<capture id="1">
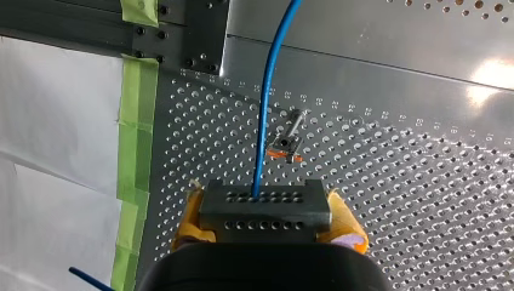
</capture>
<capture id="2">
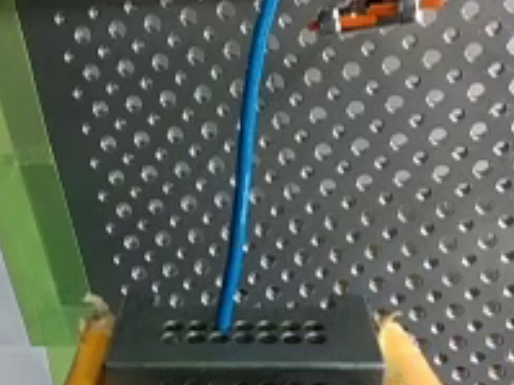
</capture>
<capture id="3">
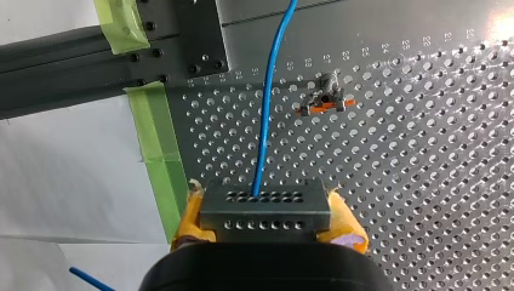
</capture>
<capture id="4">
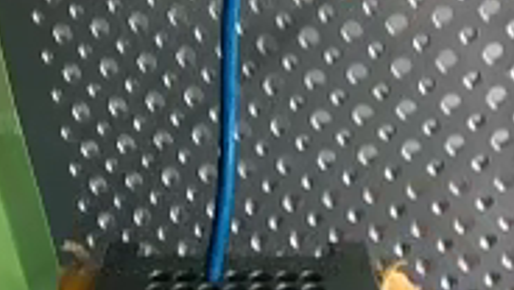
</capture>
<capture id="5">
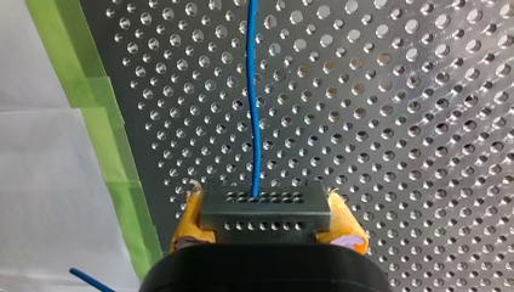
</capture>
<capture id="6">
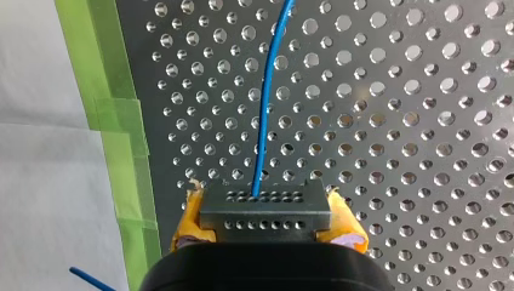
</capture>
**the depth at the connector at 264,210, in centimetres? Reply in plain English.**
Maybe 11.3 cm.

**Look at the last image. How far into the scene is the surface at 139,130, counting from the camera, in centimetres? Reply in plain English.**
I'd estimate 28.8 cm.

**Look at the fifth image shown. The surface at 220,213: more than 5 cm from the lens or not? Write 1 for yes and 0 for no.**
1

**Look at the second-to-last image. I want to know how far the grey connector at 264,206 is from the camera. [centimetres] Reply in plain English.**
Around 11.6 cm.

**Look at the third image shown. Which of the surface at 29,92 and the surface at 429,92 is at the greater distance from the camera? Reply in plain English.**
My answer is the surface at 29,92.

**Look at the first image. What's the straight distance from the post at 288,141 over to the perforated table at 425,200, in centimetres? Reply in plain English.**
The distance is about 22.3 cm.

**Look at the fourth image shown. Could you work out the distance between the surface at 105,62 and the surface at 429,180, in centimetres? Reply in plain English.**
They're about 16.8 cm apart.

